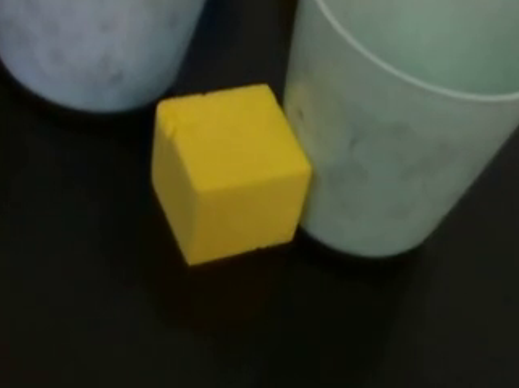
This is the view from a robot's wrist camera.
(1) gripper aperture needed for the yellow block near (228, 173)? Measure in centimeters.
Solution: 5
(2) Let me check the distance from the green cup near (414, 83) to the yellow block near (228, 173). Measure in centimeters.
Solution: 7
